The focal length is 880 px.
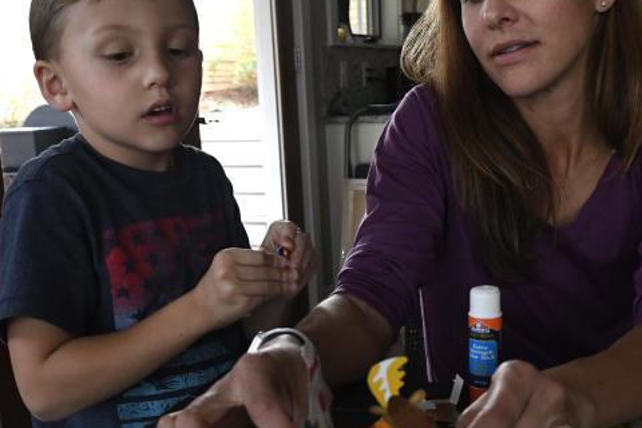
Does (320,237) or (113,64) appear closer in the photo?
(113,64)

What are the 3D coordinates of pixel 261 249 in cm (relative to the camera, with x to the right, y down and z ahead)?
(-7, 4, 103)

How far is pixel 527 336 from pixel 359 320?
29 cm

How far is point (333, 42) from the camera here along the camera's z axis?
12.3ft

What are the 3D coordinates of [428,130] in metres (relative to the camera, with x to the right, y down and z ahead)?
(0.15, -0.11, 1.20)

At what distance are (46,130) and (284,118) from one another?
1.43 metres

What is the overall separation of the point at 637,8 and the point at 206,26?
2.50m

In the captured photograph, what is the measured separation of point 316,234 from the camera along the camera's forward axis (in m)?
3.77

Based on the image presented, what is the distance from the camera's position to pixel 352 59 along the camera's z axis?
3.96m

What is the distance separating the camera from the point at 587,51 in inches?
46.6

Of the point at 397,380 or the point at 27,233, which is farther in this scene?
the point at 27,233

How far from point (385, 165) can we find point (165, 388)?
416mm

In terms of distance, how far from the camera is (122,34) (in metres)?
1.06

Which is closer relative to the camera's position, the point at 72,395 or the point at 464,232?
the point at 72,395

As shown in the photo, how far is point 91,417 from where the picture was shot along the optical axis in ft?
3.37

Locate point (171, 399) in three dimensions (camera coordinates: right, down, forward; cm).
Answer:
(-18, 22, 105)

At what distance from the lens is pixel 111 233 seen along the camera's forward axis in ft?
3.55

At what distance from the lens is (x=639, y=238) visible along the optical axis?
43.7 inches

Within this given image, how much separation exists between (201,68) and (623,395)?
26.8 inches

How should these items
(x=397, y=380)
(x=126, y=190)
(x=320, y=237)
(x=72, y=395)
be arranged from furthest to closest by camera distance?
(x=320, y=237) > (x=126, y=190) > (x=72, y=395) > (x=397, y=380)

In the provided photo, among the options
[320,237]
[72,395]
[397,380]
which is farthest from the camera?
[320,237]

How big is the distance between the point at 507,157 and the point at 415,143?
0.42 feet

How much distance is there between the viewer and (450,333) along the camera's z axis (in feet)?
4.03
